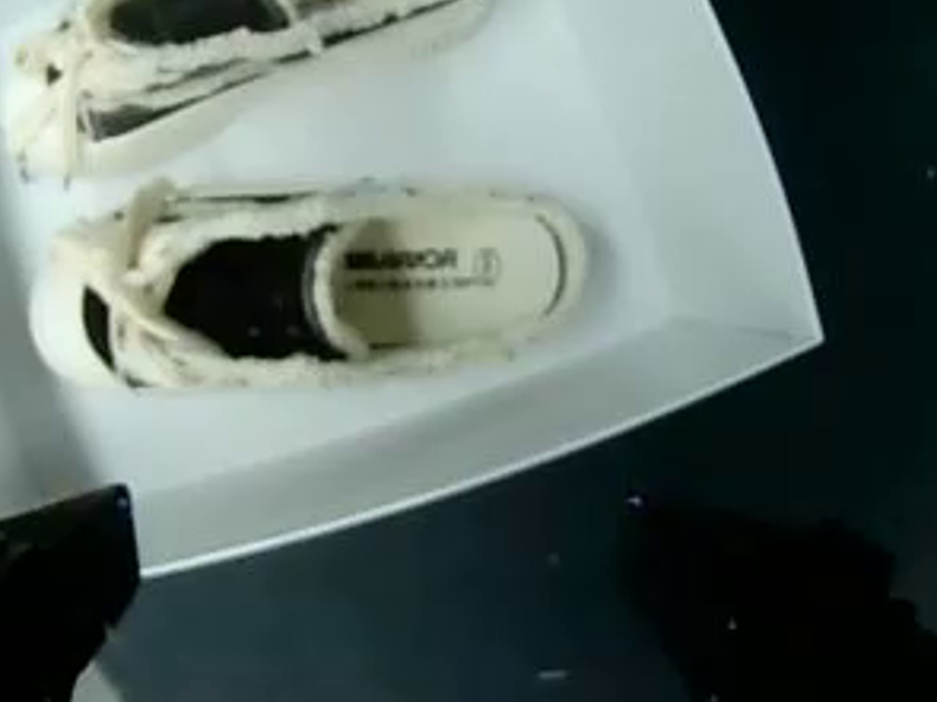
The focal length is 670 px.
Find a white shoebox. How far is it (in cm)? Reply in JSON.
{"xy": [592, 96], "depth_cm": 32.3}
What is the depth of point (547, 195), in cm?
32.4
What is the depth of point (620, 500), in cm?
32.1
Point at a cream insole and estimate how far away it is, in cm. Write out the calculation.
Position in the image: (424, 281)
Edges: (440, 215), (454, 341)
Span in the image = √((454 - 440)² + (341 - 215)²) = 127 px
True span ≈ 5.6 cm
Distance = focal length · true span / span in the image = 670 · 5.6 / 127 = 29.5 cm
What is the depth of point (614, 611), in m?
0.318
